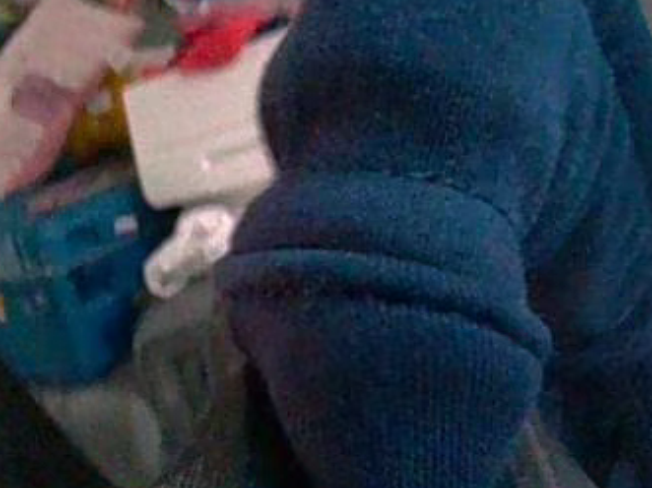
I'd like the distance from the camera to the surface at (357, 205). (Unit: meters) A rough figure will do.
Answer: The surface at (357, 205) appears at a camera distance of 0.06m.
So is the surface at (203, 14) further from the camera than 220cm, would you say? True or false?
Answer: False.
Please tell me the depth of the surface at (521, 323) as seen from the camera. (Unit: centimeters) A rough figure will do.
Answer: Relative to the camera, the surface at (521, 323) sits at a depth of 6cm.
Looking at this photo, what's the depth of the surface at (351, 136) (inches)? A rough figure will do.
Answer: The surface at (351, 136) appears at a camera distance of 3in.
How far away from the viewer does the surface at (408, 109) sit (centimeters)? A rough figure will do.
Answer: The estimated depth of the surface at (408, 109) from the camera is 8cm.
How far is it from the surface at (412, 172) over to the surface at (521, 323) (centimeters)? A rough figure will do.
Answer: The actual distance between the surface at (412, 172) and the surface at (521, 323) is close to 2cm.
